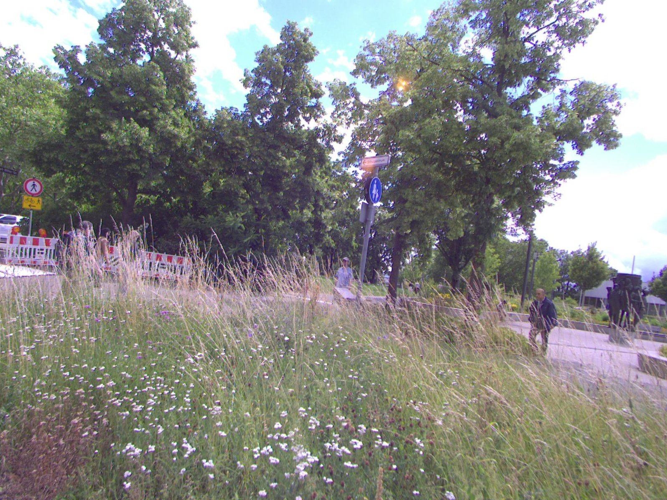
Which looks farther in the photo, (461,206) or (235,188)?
(235,188)

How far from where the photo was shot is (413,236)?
54.0 feet

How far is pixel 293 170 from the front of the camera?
732 inches

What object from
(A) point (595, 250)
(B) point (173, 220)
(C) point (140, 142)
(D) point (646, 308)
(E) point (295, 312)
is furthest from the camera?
(A) point (595, 250)

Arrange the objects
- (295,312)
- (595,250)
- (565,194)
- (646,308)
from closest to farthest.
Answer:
(295,312), (646,308), (565,194), (595,250)

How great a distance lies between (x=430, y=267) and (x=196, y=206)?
1065 cm

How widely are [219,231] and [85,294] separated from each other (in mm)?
11708

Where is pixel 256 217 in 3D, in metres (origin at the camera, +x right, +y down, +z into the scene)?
(-3.57, -1.44, 18.87)

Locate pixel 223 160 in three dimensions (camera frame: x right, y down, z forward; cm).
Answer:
(-452, -351, 1671)

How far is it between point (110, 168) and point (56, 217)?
15.1ft

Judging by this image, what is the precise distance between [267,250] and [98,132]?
8040mm

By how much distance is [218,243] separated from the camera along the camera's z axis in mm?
17358

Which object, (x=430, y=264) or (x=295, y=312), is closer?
(x=295, y=312)

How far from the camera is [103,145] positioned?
1552 cm

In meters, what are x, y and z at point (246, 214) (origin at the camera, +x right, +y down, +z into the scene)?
(-3.67, -1.44, 17.05)

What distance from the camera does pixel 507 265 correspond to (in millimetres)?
77397

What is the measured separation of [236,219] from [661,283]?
34.0 meters

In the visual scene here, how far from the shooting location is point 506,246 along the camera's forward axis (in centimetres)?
7596

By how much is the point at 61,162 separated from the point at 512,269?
234ft

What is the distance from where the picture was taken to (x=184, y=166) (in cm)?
1664

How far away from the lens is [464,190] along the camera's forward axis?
12.8 metres

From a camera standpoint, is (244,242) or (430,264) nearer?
(244,242)

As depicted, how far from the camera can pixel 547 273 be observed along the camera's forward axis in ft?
142
